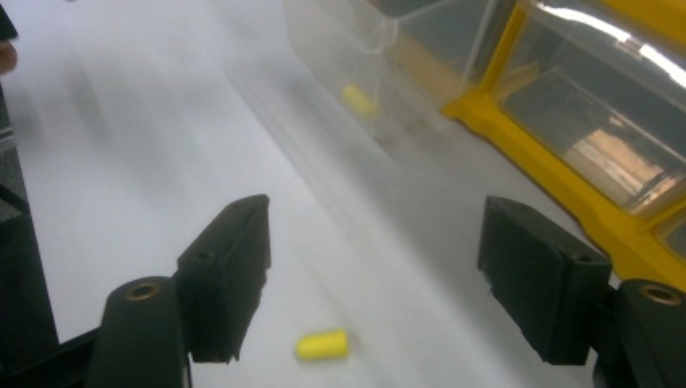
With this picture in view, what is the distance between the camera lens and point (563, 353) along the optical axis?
7.1 cm

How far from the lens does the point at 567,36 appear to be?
16.6cm

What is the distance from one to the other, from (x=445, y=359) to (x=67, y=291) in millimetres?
202

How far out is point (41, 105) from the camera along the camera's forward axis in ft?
0.847

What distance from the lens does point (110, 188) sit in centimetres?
22.2

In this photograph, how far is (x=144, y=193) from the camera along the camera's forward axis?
221 millimetres

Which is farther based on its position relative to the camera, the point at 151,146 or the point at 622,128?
the point at 151,146

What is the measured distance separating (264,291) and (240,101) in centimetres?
15.0

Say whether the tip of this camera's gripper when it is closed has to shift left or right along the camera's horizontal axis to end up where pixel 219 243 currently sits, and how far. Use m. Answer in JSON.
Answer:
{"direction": "left", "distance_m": 0.034}

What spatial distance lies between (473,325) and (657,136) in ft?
0.418

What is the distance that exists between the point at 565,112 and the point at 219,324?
0.214 metres

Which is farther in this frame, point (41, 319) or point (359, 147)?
point (359, 147)

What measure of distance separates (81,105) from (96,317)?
0.546ft

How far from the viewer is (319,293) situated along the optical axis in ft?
0.625

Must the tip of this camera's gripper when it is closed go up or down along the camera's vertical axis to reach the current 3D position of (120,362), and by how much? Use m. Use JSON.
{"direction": "down", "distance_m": 0.017}

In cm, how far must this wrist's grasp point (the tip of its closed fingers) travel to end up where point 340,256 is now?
9.5

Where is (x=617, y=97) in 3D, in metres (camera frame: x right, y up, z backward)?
(0.136, 0.048, -0.173)

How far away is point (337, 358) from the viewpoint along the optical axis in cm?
17.3

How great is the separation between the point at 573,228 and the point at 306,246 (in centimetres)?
16.4

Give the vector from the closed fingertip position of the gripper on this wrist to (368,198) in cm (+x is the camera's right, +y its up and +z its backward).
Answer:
(0.7, 0.4, -11.1)

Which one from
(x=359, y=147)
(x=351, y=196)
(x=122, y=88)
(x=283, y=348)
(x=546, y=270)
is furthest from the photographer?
(x=122, y=88)

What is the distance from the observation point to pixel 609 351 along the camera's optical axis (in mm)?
63

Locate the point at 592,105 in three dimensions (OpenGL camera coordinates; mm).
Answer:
(133, 47, -185)

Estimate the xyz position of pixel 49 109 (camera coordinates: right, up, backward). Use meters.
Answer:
(-0.216, 0.062, -0.257)

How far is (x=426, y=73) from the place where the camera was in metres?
0.192

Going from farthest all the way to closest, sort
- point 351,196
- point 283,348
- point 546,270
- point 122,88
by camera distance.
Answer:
point 122,88 > point 351,196 > point 283,348 > point 546,270

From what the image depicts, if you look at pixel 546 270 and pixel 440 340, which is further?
pixel 440 340
